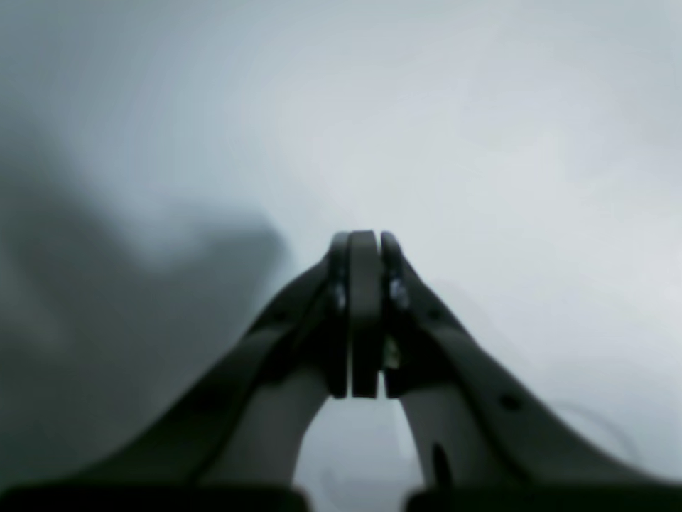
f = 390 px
estimated depth of the point at x=624, y=34 = 147 mm
the point at x=628, y=301-the point at x=213, y=230 closer to camera = the point at x=628, y=301
deeper of the point at x=658, y=148 and the point at x=121, y=197 = the point at x=121, y=197
spatial distance the point at x=658, y=148 to the point at x=628, y=301 = 61 mm
the point at x=143, y=258 camera depth = 213 mm
the point at x=660, y=462 depth estimate = 146 mm
